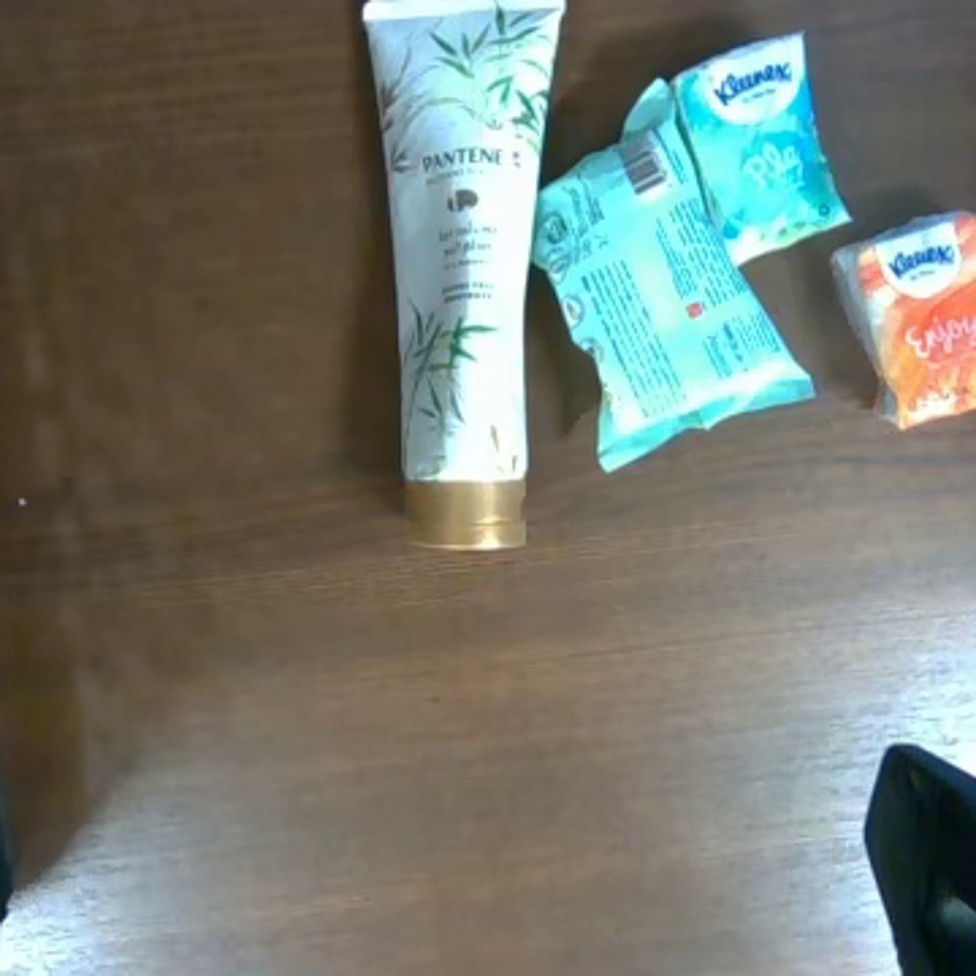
### Suppose the Pantene tube was accidentally set down in the orange pack at pixel [917, 286]'s spot. To return it, should it go left or right in this view?
left

### Where would you grab the orange pack at pixel [917, 286], its left or right side, to pull it out toward the nearest side edge of the image?
right

### Is a small rightward camera yaw a good way to centre the teal wipes pack at pixel [671, 326]?
yes

### Were the teal wipes pack at pixel [671, 326] swapped with the Pantene tube, would the teal wipes pack at pixel [671, 326] move toward the right side of the frame?
no

### If you pan a magnifier downward starting at the photo's top edge, which of the Pantene tube or the teal wipes pack at pixel [671, 326] does it pass over first?
the Pantene tube

